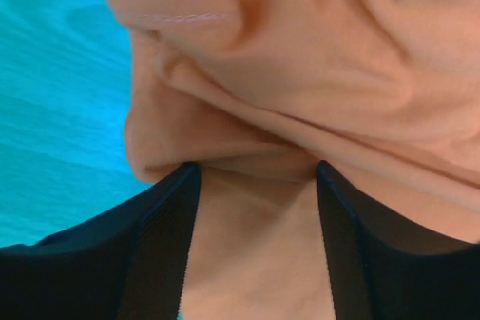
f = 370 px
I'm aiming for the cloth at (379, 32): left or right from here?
right
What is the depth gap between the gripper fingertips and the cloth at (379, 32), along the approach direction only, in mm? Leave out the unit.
33
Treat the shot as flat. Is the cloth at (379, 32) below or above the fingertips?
above
